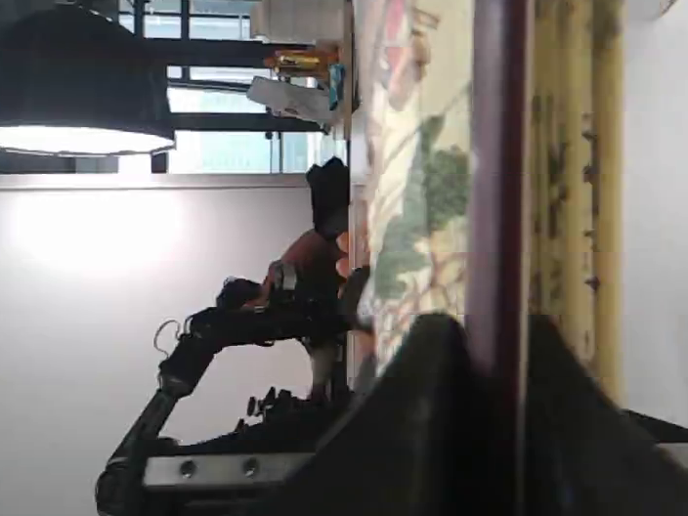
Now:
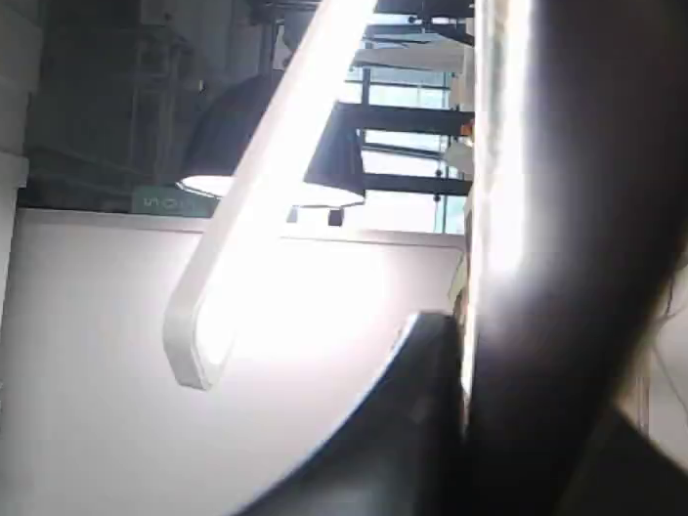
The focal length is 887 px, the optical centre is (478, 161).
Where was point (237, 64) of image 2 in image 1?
[27, 0]
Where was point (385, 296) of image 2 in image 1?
[209, 241]
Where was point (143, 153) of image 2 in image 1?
out of view
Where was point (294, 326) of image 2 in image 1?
[110, 281]
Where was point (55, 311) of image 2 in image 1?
out of view
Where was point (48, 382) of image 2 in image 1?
out of view
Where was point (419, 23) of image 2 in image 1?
out of view
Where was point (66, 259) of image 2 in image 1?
out of view
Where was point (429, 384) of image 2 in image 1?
on the gripper
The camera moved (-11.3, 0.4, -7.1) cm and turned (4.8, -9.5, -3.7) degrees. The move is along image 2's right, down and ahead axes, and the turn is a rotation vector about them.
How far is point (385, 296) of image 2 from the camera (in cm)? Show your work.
Same point in image 1: (209, 241)
Lens distortion: small
With the camera's turn undone = (209, 241) rotated by (-4.8, 9.5, 3.7) degrees = (355, 300)
Disparity in x = 355 − 385 = -30 px
Pixels from centre = 355 − 478 = -123 px
Depth = (focal length × move right − pixels from centre × move ahead) ÷ disparity = (887 × (-11.3) − (-123) × (-7.1)) ÷ (-30) = (-10023.1 − 873.3) ÷ (-30) = -10896.4 ÷ (-30) = 363.2 cm
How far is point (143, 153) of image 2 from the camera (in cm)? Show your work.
Same point in image 1: out of view, so can't triangulate
Estimated depth ≈ 473.9 cm
